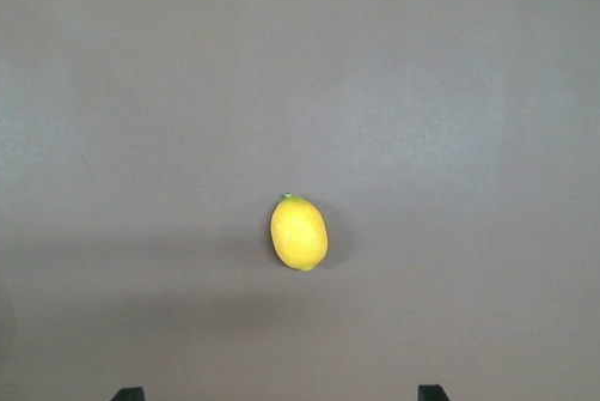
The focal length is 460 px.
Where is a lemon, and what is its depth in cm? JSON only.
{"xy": [300, 234], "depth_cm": 52.7}
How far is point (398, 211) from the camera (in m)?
0.578
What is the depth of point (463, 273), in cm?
58.2
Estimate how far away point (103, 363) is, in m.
0.602
